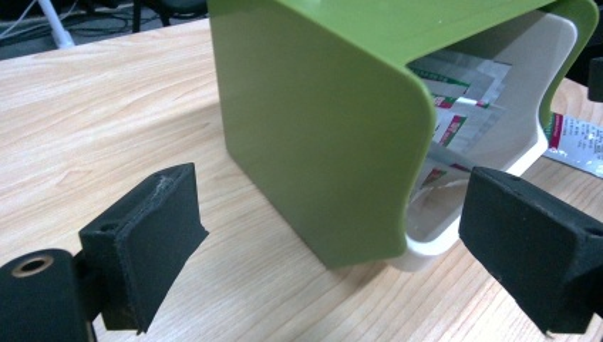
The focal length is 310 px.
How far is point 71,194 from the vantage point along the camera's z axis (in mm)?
201

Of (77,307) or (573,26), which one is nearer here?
(77,307)

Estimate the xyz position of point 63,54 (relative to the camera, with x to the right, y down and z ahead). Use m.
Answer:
(-0.242, -0.118, 0.311)

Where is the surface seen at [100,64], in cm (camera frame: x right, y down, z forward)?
(-20.1, -10.6, 30.5)

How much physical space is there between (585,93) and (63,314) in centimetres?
47.4

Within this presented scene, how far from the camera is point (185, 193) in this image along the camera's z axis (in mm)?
86

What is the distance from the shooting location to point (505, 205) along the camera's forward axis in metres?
0.074

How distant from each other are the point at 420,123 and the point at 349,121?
0.029 meters

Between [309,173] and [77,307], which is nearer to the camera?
[77,307]

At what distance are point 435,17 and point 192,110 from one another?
0.687 feet

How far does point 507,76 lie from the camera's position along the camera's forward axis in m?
0.183

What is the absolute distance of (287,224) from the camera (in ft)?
0.655

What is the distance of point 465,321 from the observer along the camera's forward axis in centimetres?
16.7

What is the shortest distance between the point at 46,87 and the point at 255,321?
279mm

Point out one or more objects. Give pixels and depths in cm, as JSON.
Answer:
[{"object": "green box", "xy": [313, 136], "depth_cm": 13.3}]

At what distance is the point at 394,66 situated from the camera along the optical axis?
8.6cm

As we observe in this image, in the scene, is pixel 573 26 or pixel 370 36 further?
pixel 573 26

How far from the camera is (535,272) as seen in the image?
67 mm
